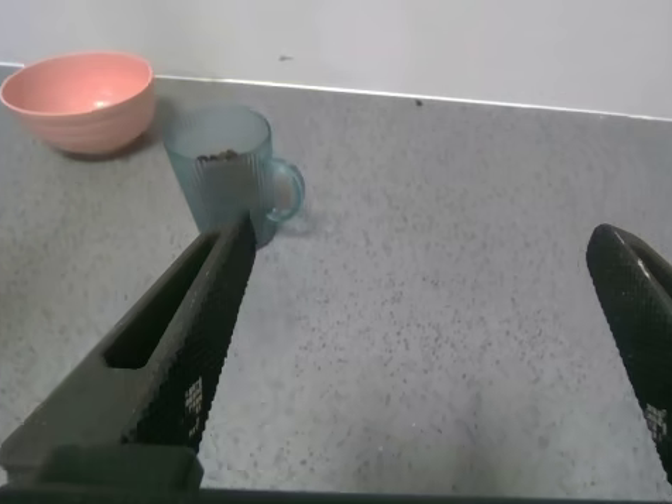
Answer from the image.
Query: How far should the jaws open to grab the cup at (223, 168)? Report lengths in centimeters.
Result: around 8.4 cm
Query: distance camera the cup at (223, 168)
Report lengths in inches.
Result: around 13.8 in
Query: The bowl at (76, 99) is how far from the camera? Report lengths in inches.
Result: around 21.3 in
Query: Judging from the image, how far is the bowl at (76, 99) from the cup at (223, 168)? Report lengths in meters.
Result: around 0.330 m
